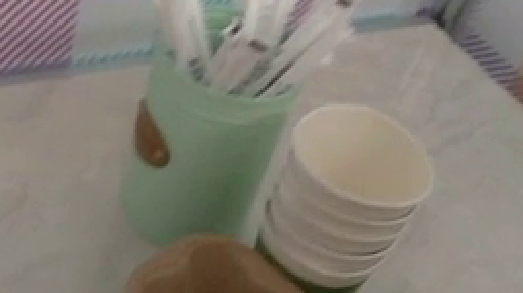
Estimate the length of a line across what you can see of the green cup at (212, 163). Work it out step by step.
True size ≈ 9.4 cm
Opposite edges: (135, 135), (258, 180)
Apparent size = sqrt((258 - 135)^2 + (180 - 135)^2) = 131 px
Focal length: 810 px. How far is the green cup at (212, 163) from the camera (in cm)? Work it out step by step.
Depth = focal length * true size / apparent size = 810 * 9.4 / 131 = 58.1 cm
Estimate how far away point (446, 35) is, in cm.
96.6
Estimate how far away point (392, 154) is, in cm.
50.7
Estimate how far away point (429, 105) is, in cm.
85.4
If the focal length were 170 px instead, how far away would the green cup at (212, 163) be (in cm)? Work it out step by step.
Depth = focal length * true size / apparent size = 170 * 9.4 / 131 = 12.2 cm
